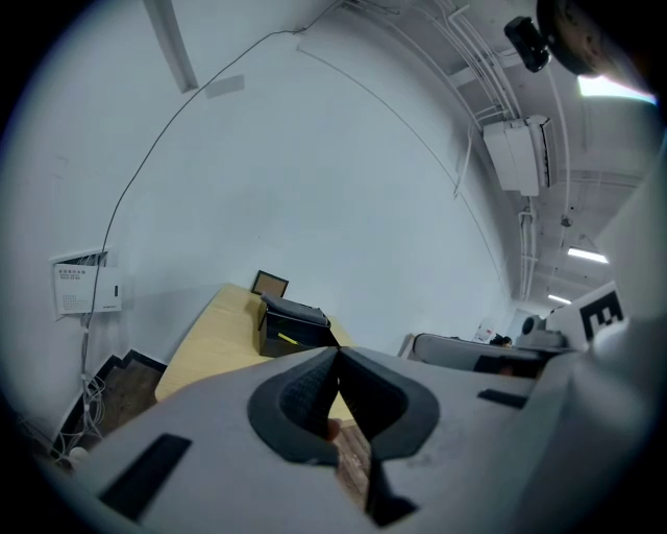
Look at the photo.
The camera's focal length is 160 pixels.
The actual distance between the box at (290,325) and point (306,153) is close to 770 millimeters.
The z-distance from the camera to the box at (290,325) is 495 millimeters.
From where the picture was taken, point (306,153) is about 667 millimeters away.
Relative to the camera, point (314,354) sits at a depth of 101 millimeters.
